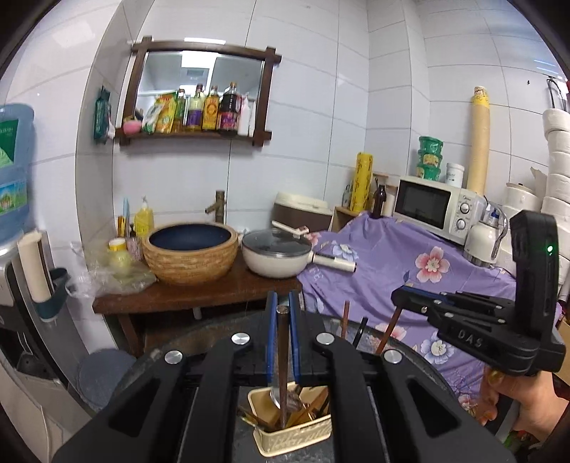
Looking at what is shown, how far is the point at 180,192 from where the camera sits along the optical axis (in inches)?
37.67

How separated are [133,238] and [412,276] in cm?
123.2

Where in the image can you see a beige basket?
[295, 436]

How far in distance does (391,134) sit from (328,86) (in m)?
0.488

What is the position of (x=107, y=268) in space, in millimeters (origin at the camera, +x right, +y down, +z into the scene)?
(-589, 91, 549)

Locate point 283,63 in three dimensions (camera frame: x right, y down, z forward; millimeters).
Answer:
(-8, -989, 920)

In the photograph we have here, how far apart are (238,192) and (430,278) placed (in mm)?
1002

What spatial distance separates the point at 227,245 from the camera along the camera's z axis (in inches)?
29.37

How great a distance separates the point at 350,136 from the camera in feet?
4.168

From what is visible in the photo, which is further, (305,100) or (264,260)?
(305,100)

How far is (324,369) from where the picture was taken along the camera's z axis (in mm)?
67

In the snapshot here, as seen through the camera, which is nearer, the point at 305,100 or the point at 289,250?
the point at 289,250

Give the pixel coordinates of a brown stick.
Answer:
(389, 332)

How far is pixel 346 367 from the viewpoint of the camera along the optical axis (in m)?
0.063

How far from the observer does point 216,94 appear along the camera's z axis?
31.26 inches

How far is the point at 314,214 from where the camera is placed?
103.9 cm

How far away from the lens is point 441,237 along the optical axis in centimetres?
85.1

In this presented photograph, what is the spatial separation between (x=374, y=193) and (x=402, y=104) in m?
0.623

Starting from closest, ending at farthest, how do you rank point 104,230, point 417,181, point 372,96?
point 104,230
point 417,181
point 372,96

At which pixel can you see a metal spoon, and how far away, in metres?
(274, 395), 0.225 metres

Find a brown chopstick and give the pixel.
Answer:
(282, 342)
